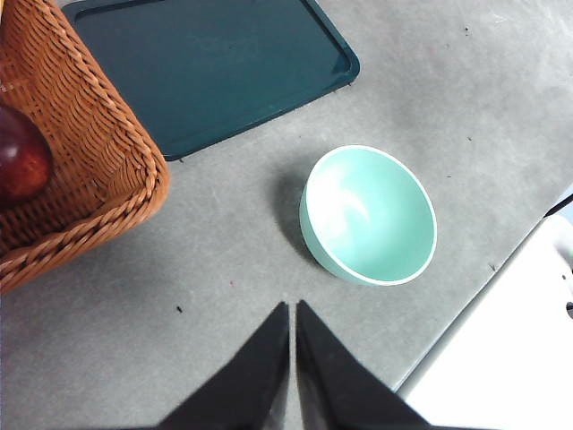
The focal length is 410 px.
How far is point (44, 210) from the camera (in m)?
0.278
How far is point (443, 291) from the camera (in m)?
0.394
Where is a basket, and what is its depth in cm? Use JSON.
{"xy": [108, 184], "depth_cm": 28.7}
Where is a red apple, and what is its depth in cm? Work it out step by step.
Pixel: (27, 161)
Edge pixels: (26, 116), (26, 200)
Size in the image = 200 - 116 = 84 px
Real size ≈ 5.2 cm
Distance = focal length × real size / size in the image = 410 × 5.2 / 84 = 25.4 cm
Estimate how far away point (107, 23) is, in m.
0.356
